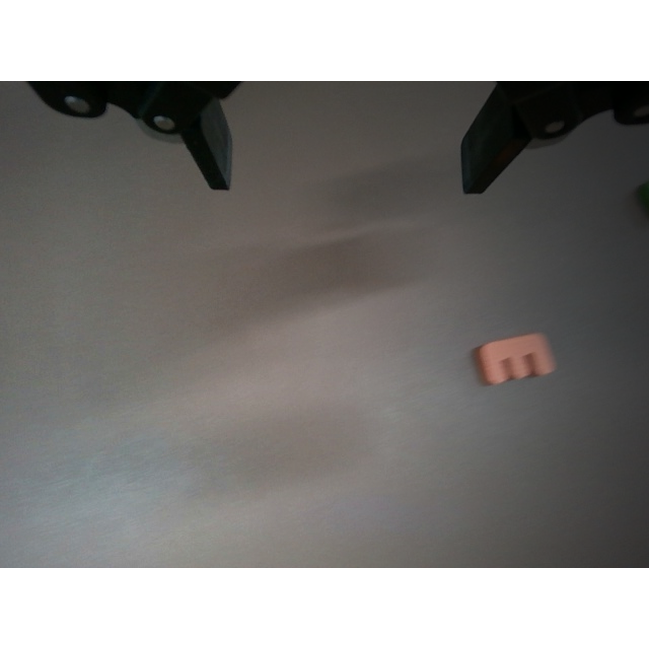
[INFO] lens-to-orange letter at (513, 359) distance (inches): 7.5
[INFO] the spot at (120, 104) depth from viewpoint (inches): 4.1
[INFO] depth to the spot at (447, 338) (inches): 7.9
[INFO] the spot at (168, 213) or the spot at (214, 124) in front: spot at (214, 124)
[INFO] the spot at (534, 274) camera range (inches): 8.1
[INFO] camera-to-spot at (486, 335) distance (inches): 7.9
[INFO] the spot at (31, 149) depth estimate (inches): 9.1
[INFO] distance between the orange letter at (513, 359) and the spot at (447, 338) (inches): 1.3
